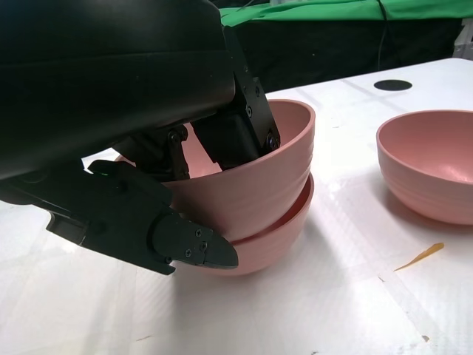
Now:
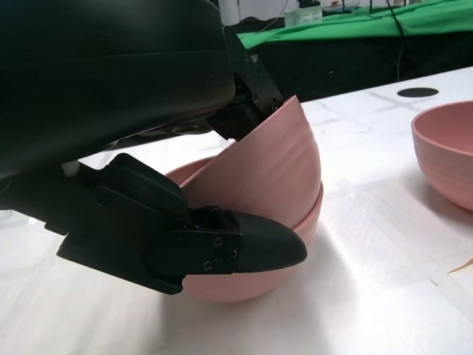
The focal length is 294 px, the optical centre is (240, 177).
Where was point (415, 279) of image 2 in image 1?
[367, 276]
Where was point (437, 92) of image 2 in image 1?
[410, 85]
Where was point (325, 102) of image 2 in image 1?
[305, 90]
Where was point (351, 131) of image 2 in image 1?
[327, 124]
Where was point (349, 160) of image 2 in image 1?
[323, 156]
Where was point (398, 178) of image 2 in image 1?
[364, 177]
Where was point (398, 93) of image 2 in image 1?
[375, 85]
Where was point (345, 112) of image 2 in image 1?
[323, 102]
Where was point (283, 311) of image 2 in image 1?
[254, 304]
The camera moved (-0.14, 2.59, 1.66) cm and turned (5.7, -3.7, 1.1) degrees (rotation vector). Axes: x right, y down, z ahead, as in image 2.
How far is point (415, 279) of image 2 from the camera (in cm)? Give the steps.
Match in image 1: (367, 276)
Lens distortion: small
With the camera's turn undone = (367, 276) rotated by (-5.7, 3.7, -1.1) degrees = (398, 311)
Disparity in y = 311 - 279 = 32 px
Pixels from centre = 311 - 177 = 134 px
Depth = (focal length · move down - pixels from centre · move ahead) / disparity = (294 · 2.59 - 134 · 1.66) / 32 = (761.46 - 222.44) / 32 = 539.02 / 32 = 16.8 cm
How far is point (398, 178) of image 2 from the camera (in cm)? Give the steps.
Match in image 1: (364, 177)
Lens distortion: small
With the camera's turn undone = (364, 177) rotated by (-5.7, 3.7, -1.1) degrees = (388, 204)
Disparity in y = 204 - 178 = 26 px
Pixels from centre = 204 - 177 = 27 px
Depth = (focal length · move down - pixels from centre · move ahead) / disparity = (294 · 2.59 - 27 · 1.66) / 26 = (761.46 - 44.82) / 26 = 716.64 / 26 = 27.6 cm
